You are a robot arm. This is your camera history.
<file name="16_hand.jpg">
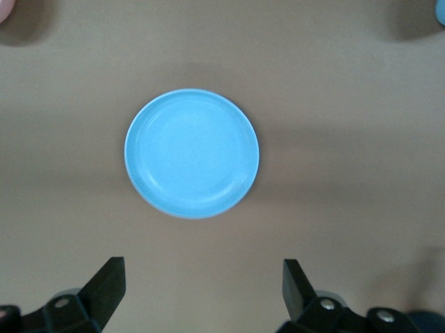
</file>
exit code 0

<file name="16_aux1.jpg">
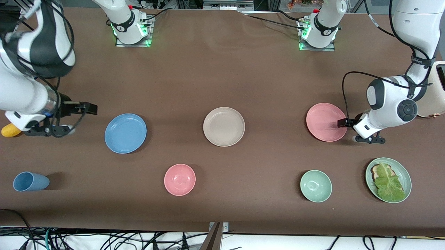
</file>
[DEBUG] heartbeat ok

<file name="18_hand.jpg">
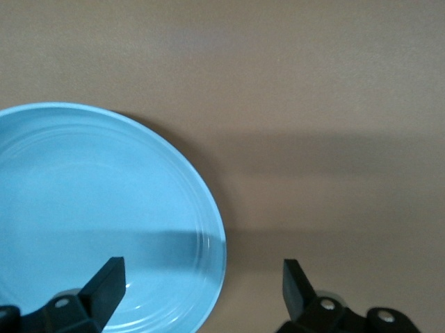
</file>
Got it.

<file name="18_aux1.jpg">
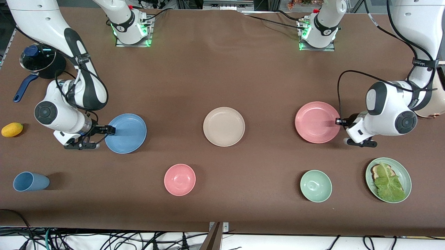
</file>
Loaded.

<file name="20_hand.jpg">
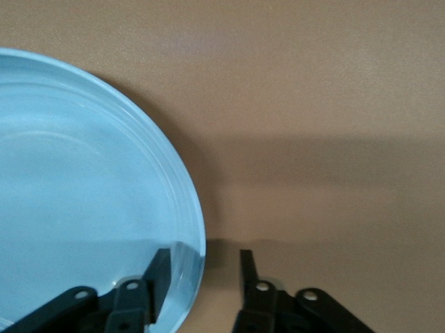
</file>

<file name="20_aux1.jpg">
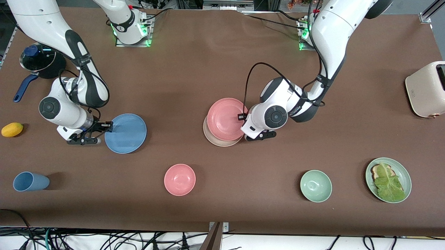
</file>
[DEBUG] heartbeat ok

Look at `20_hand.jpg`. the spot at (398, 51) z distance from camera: 5.8 inches.
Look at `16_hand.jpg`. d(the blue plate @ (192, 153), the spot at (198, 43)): 6.2 inches.
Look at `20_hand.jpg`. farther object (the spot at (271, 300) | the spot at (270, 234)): The spot at (270, 234).
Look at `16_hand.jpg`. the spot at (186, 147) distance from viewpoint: 16.4 inches.
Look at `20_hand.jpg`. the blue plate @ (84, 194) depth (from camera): 6.3 inches.
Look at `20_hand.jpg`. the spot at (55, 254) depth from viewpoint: 6.6 inches.
